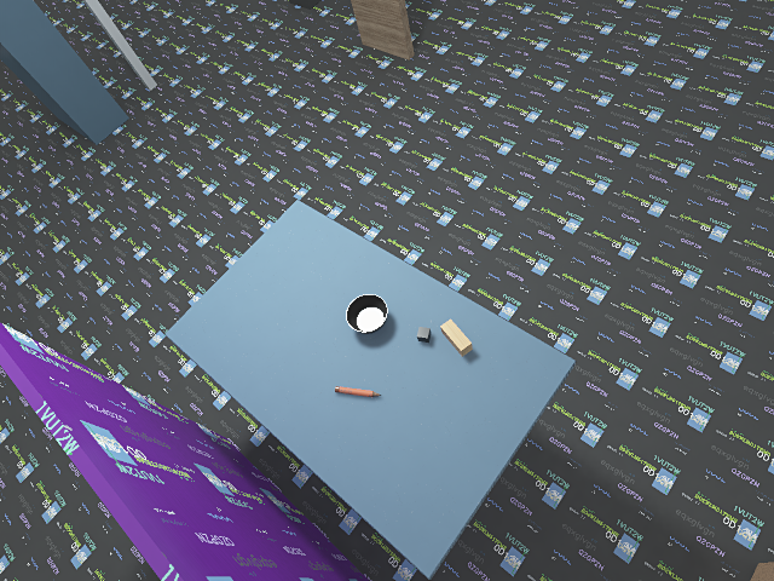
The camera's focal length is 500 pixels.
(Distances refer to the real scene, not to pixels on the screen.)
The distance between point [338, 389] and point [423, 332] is 23.4 cm.
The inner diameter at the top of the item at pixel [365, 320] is 9.8 cm.
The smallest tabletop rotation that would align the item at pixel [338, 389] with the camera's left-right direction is 11°.
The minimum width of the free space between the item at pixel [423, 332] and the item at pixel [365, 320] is 7.8 cm.
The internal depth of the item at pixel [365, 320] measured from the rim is 3.7 cm.
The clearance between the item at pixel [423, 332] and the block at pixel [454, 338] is 2.5 cm.
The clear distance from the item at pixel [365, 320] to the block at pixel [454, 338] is 12.7 cm.
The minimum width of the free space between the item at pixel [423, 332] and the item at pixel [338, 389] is 15.2 cm.
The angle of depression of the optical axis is 58°.
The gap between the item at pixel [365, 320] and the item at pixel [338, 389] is 12.8 cm.
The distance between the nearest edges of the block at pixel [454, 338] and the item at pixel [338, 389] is 19.7 cm.
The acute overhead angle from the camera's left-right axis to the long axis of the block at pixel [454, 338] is 57°.
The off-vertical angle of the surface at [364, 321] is 89°.
